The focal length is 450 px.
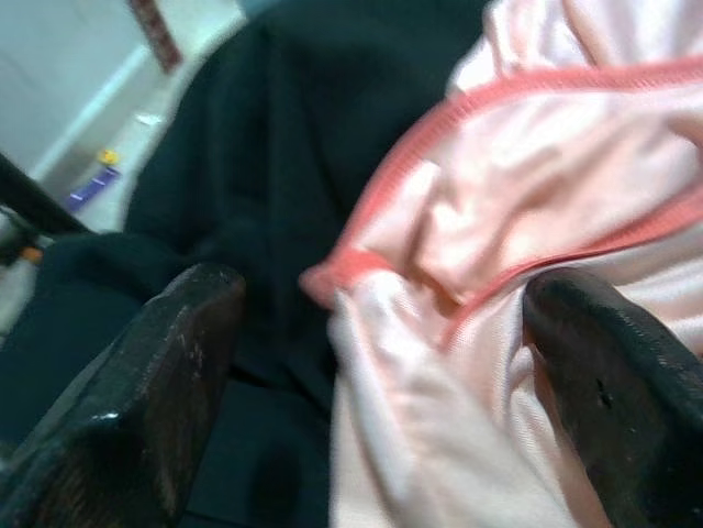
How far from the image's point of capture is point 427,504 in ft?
0.257

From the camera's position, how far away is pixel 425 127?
14.5cm

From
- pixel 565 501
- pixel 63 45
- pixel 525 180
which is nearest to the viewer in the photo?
pixel 565 501

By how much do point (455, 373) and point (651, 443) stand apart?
0.040 m

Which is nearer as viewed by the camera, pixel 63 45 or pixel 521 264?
pixel 521 264

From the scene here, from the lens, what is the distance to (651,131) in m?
0.114

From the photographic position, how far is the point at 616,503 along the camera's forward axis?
0.228ft

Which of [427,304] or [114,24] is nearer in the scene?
[427,304]

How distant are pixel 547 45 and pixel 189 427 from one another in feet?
0.509

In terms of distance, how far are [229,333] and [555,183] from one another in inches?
3.55

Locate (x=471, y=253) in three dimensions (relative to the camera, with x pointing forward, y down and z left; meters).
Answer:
(0.117, -0.002, -0.030)

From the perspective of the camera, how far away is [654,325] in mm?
72

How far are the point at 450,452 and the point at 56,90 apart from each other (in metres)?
1.056

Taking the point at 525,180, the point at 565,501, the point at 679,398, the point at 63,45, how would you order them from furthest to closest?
1. the point at 63,45
2. the point at 525,180
3. the point at 565,501
4. the point at 679,398

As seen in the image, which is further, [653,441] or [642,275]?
[642,275]

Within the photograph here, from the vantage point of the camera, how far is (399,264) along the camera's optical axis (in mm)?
126

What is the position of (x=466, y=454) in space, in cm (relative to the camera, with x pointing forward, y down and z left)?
(8.1, 3.5, -2.0)

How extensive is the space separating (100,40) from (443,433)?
1083 millimetres

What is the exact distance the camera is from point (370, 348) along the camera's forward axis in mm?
102

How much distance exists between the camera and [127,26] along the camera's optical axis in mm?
919

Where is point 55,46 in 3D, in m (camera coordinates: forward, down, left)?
(0.851, -0.413, 0.577)

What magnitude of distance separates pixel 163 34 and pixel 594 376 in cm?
112.8

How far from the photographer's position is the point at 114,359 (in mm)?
63
